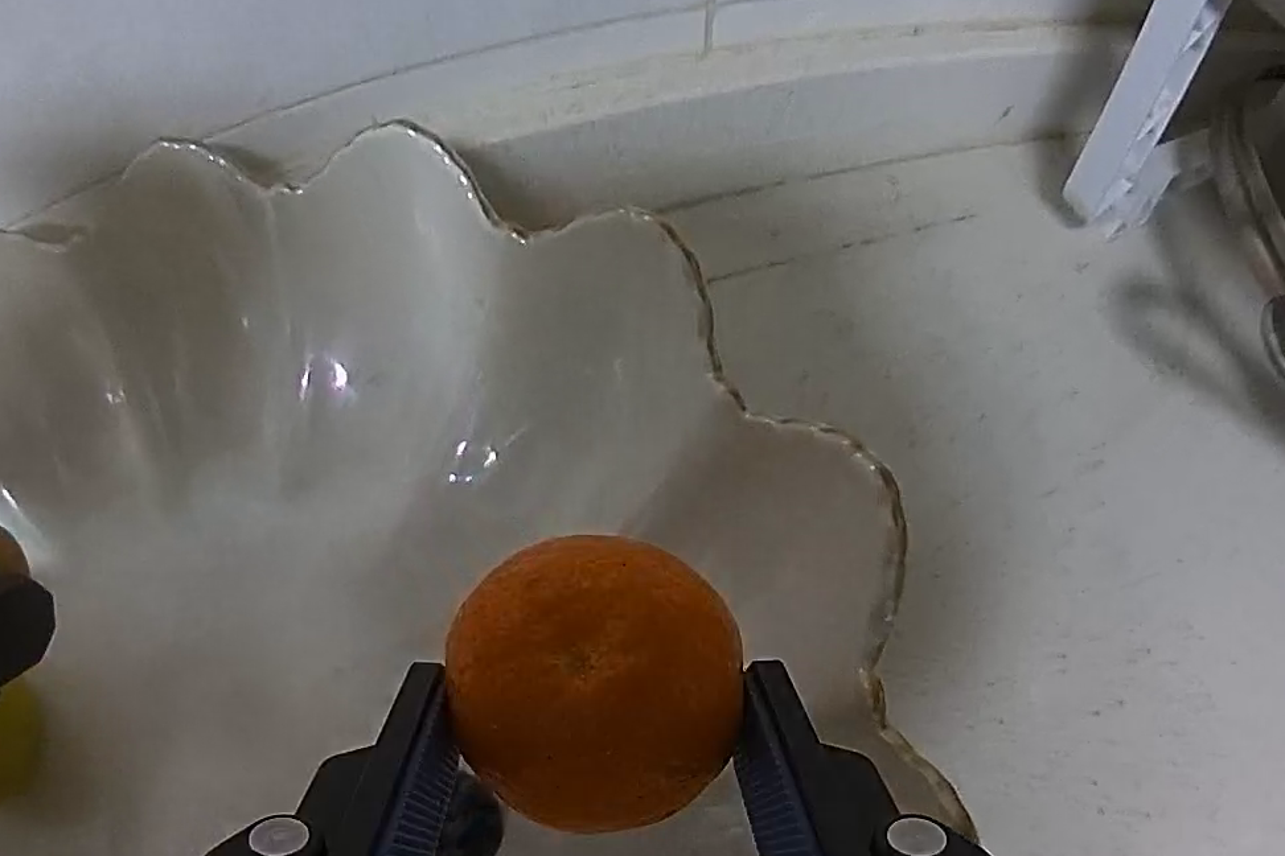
Check whether the dimpled orange at pixel (x=594, y=661) measures more than 0.7 inches from side to side. (yes/no)
Answer: yes
